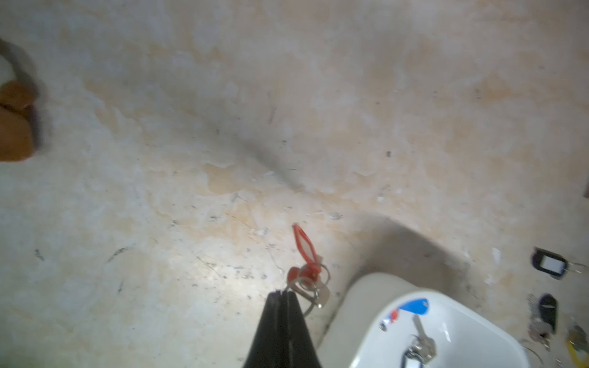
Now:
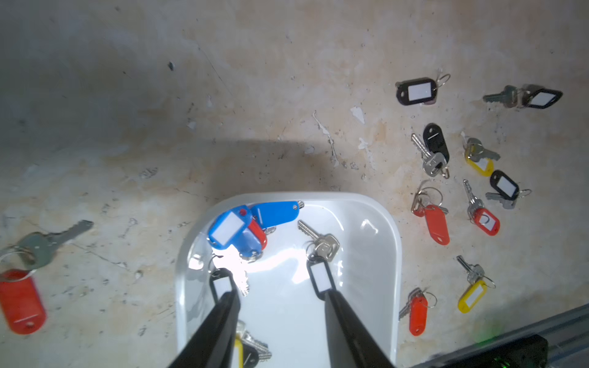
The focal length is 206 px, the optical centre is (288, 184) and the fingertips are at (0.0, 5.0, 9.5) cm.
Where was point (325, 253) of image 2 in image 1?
[424, 354]
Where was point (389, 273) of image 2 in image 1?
out of view
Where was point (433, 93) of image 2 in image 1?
[562, 271]
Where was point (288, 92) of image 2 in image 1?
[454, 211]
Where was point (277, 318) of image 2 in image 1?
out of view
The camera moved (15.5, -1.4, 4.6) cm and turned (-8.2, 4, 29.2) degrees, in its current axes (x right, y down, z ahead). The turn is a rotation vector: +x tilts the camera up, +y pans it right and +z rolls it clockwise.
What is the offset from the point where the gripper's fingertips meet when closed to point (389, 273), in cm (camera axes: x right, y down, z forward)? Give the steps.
Match in image 1: out of view, so can't triangulate
Estimated depth ≈ 16.3 cm
Right of the camera ≈ 8.0 cm
Down from the camera ≈ 6.6 cm
Offset = (right, down, depth) - fingertips = (8.0, 6.6, 16.3) - (0.0, 5.0, 9.5) = (8.0, 1.6, 6.8) cm
Between the fingers? no
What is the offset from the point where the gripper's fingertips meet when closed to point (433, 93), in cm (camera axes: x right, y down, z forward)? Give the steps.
Match in image 1: (562, 271)
Lens distortion: small
Corrected for the turn = (562, 271) rotated by (8.2, -4, -29.2) degrees = (525, 107)
Parallax in x = 525 - 433 = 92 px
Pixels from centre = 525 - 288 = 237 px
Depth = (focal length * move right - pixels from centre * move ahead) / parallax = (206 * 15.5 - 237 * 4.6) / 92 = (3193 - 1090.2) / 92 = 2102.8 / 92 = 22.9 cm
Right of the camera ≈ 16.2 cm
Down from the camera ≈ -9.4 cm
Offset = (right, down, depth) - fingertips = (16.2, -9.4, 22.9) - (0.0, 5.0, 9.5) = (16.2, -14.4, 13.4) cm
Between the fingers? no
